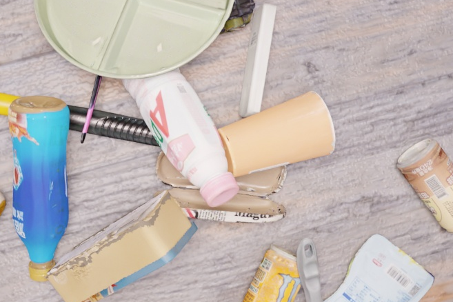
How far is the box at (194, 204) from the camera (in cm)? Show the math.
Edge pixels: (156, 167), (283, 182)
True size parallel to the image plane ≈ 15.4 cm
Size in pixels = √((283 - 156)² + (182 - 167)²) = 128 px
Focal length ≈ 630 px
Depth = focal length · true size / size in pixels = 630 · 15.4 / 128 = 75.8 cm
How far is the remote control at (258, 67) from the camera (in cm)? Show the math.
Edge pixels: (265, 3), (249, 116)
True size parallel to the image plane ≈ 13.8 cm
Size in pixels = √((265 - 249)² + (116 - 3)²) = 114 px
Depth = focal length · true size / size in pixels = 630 · 13.8 / 114 = 76.3 cm
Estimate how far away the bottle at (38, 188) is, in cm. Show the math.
Edge pixels: (39, 96), (38, 281)
True size parallel to the image plane ≈ 21.3 cm
Size in pixels = √((39 - 38)² + (281 - 96)²) = 185 px
Depth = focal length · true size / size in pixels = 630 · 21.3 / 185 = 72.5 cm
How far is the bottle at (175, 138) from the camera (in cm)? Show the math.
Edge pixels: (153, 76), (227, 202)
True size parallel to the image plane ≈ 16.6 cm
Size in pixels = √((227 - 153)² + (202 - 76)²) = 146 px
Depth = focal length · true size / size in pixels = 630 · 16.6 / 146 = 71.6 cm
